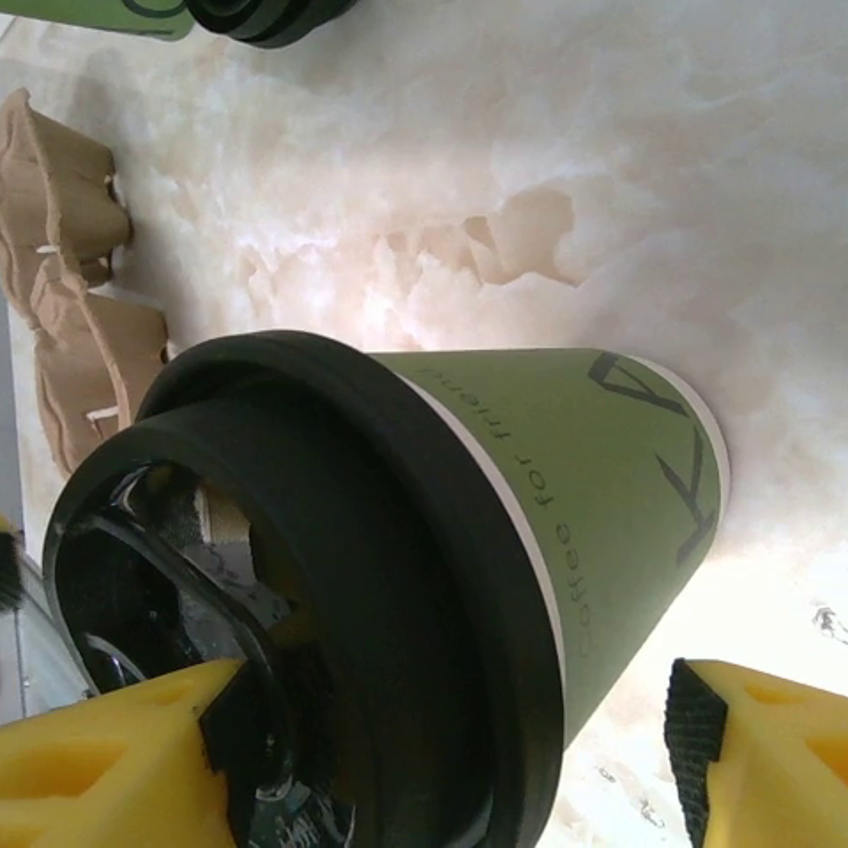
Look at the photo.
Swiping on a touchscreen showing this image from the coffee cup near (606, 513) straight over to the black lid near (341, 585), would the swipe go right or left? left
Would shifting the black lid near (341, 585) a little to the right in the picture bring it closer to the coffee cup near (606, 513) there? yes
